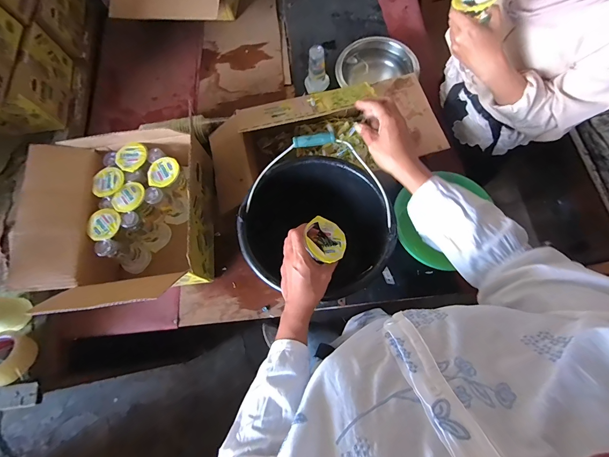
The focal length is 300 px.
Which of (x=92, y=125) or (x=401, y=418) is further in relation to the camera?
(x=92, y=125)

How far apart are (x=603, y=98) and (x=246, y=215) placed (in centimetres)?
64.3

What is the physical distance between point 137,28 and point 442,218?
1127 mm

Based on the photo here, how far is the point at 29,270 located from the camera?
620 mm

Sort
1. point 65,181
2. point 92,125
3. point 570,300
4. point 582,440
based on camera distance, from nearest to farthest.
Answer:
point 582,440 → point 570,300 → point 65,181 → point 92,125

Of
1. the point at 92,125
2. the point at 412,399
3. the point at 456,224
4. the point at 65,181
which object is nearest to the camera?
the point at 412,399

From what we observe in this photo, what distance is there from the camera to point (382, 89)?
720 millimetres

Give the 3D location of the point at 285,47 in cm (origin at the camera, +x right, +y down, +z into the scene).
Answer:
(-5.6, -56.4, 94.7)

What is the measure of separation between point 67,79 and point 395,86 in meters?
0.91

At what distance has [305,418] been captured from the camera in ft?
0.82

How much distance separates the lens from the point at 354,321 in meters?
0.56

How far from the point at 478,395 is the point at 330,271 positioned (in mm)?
280

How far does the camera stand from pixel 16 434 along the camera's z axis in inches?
49.88

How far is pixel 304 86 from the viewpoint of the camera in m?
0.91

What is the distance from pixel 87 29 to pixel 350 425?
1.26m

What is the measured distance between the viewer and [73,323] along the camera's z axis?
70.7 cm

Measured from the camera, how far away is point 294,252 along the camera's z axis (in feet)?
1.54

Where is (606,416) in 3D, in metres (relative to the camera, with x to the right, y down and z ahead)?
(0.187, 0.116, 0.181)

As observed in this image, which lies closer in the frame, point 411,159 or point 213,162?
point 411,159

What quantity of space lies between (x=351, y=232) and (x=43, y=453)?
4.903 feet

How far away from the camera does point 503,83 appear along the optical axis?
0.50 meters

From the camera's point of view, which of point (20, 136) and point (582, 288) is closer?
point (582, 288)

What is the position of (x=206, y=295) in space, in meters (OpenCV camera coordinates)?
(-0.229, 0.158, 0.732)
